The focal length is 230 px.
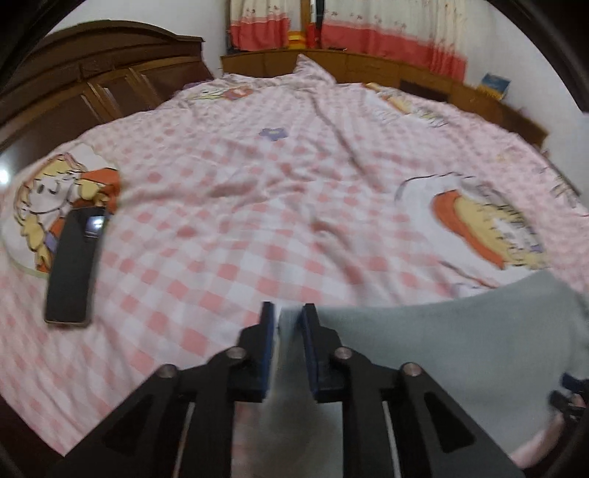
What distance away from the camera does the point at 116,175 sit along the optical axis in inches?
10.57

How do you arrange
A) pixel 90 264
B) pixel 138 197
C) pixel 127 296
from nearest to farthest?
pixel 127 296, pixel 90 264, pixel 138 197

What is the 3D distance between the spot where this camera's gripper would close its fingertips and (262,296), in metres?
0.048

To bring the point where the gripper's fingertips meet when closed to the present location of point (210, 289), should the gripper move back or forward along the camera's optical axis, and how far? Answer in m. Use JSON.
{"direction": "forward", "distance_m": 0.045}

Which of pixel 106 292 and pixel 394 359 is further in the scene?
pixel 106 292

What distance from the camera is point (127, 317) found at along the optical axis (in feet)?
0.476

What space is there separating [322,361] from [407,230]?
0.720ft

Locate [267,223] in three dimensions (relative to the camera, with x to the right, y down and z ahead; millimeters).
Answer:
(-18, -30, 241)

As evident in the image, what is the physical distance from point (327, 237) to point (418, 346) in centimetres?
13.8

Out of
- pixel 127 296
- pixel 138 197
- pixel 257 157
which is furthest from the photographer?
pixel 257 157

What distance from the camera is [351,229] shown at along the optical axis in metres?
0.229

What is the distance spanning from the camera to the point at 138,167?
11.43 inches

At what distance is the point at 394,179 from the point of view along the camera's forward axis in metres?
0.319

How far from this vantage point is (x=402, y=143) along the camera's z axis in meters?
0.370

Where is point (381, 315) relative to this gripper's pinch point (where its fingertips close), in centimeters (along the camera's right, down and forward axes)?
(7.0, 1.1, 1.8)

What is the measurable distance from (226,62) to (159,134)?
1.935 metres

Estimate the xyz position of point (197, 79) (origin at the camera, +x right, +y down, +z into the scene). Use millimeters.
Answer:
(-541, -1060, 1013)

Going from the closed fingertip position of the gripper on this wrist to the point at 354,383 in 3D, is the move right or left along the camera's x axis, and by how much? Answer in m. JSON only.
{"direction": "right", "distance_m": 0.022}

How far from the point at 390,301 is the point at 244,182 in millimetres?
230

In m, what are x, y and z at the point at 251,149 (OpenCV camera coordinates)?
(-0.053, -0.165, 0.336)

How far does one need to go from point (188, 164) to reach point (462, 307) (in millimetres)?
387

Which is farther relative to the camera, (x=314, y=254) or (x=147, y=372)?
(x=314, y=254)

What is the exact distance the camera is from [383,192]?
304 mm

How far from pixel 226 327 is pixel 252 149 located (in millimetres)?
286

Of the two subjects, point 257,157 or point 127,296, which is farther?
point 257,157

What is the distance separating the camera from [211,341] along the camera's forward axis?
145 millimetres

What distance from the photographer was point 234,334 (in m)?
0.151
